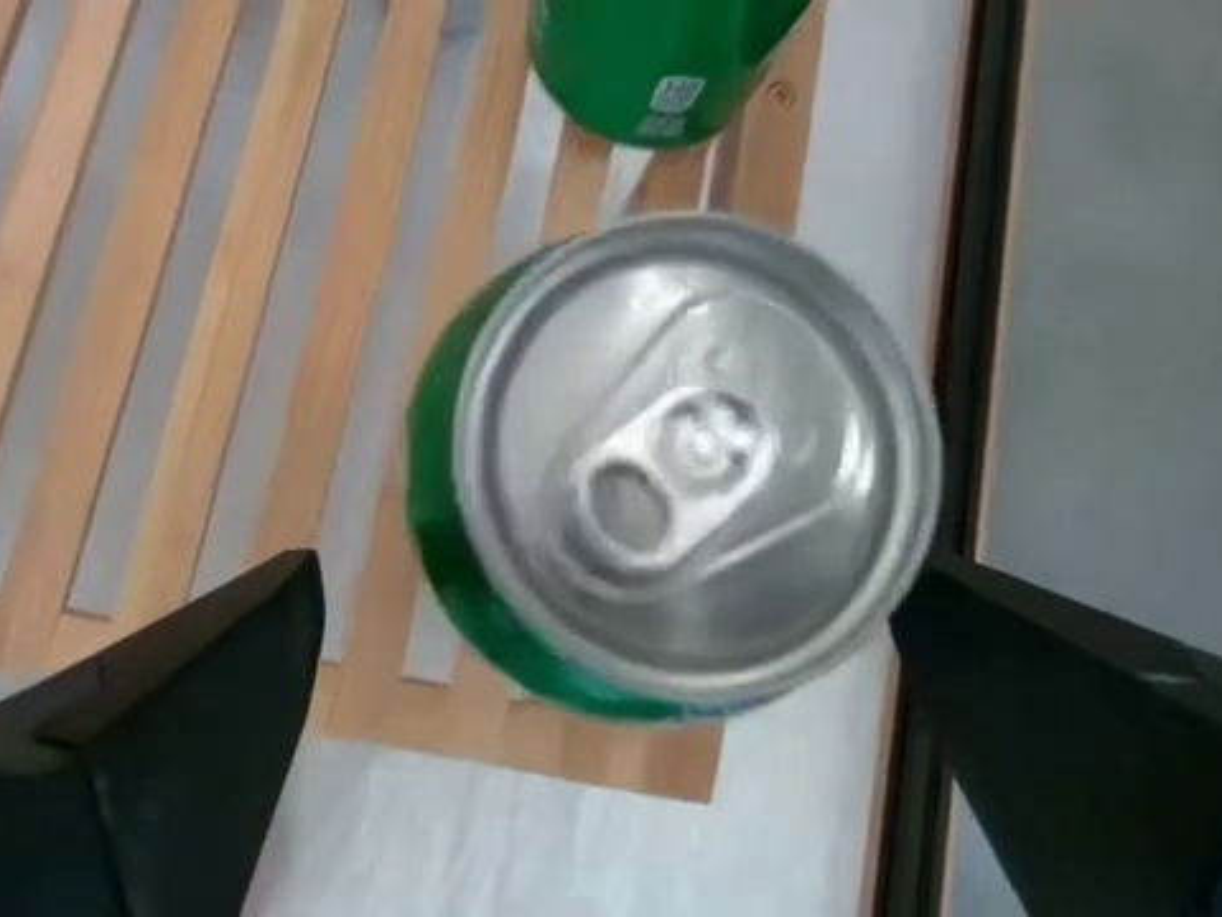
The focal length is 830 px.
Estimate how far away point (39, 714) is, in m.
0.063
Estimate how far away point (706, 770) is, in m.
0.206
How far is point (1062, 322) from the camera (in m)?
0.451
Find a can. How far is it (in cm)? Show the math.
Position in the image: (673, 454)
Opposite edges: (591, 238), (754, 705)
Size in pixels = √((754 − 591)² + (705 − 238)²) = 495 px
Actual size ≈ 5.1 cm
Depth = focal length × actual size ÷ size in pixels = 830 × 5.1 ÷ 495 = 8.6 cm
